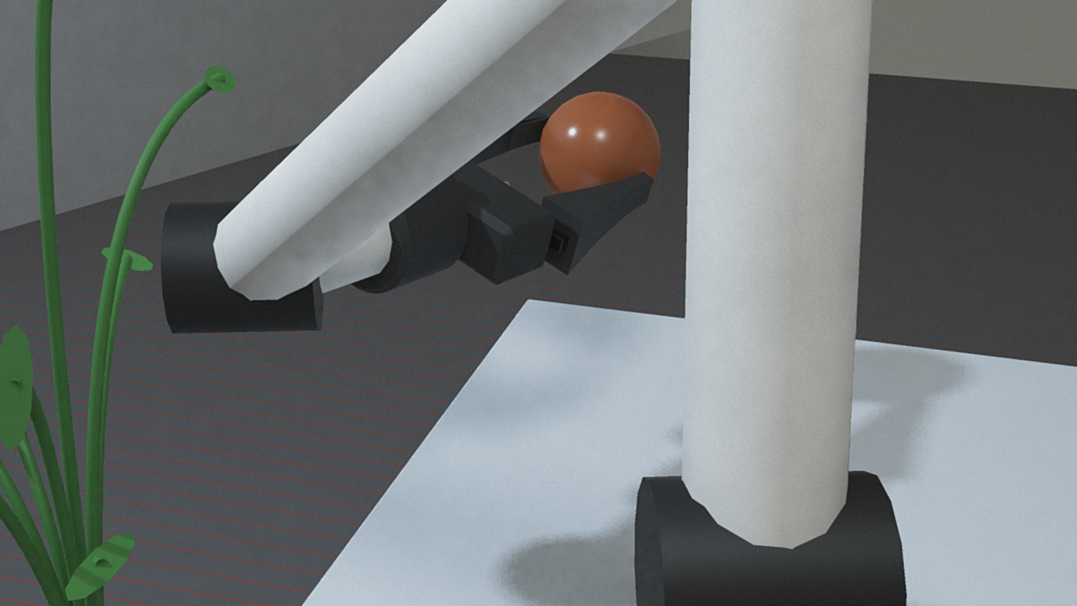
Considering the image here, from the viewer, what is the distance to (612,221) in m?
0.780

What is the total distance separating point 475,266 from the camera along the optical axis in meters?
0.717

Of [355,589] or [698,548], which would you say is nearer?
[698,548]

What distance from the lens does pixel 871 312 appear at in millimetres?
2740

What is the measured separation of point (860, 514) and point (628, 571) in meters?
0.360

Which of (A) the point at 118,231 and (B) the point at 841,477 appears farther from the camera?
(A) the point at 118,231

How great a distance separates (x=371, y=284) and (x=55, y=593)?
11.58 inches

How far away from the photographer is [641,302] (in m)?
2.776

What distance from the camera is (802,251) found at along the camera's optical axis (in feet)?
1.175

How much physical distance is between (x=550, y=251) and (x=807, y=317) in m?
0.388

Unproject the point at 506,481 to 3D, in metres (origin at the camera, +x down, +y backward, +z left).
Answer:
(0.102, -0.815, 0.018)

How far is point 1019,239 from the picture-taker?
3.102 metres

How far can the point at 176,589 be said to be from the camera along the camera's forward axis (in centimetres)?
189.7

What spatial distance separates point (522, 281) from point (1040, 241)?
115.5 cm

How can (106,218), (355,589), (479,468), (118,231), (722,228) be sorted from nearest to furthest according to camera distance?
(722,228) → (118,231) → (355,589) → (479,468) → (106,218)

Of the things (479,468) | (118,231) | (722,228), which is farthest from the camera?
(479,468)

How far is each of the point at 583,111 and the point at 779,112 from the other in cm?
46.5

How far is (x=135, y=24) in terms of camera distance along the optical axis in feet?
10.581

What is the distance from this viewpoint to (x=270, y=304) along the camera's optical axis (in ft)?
2.040

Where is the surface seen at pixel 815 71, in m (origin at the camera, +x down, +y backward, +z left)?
(-0.057, -0.347, -0.068)

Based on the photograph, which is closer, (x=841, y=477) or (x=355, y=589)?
(x=841, y=477)

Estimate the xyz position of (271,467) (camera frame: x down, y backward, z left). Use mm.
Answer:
(254, -2190, 413)

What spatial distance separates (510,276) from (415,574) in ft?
0.530
